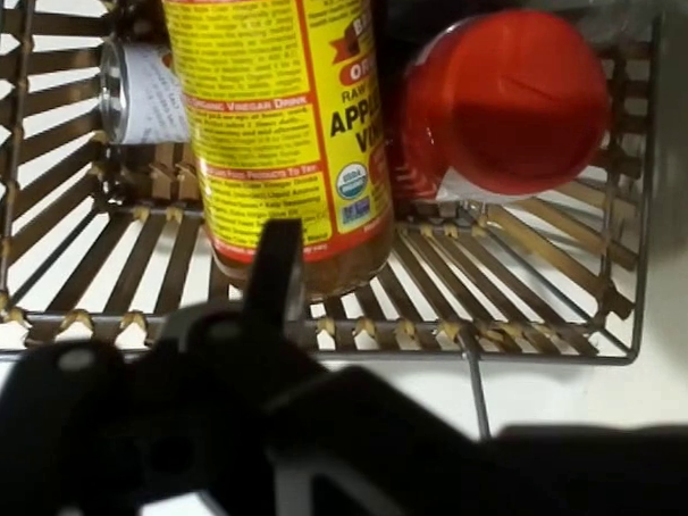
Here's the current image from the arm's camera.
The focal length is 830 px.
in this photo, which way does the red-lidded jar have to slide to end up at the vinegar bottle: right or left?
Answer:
left
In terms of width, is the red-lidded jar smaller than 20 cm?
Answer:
yes
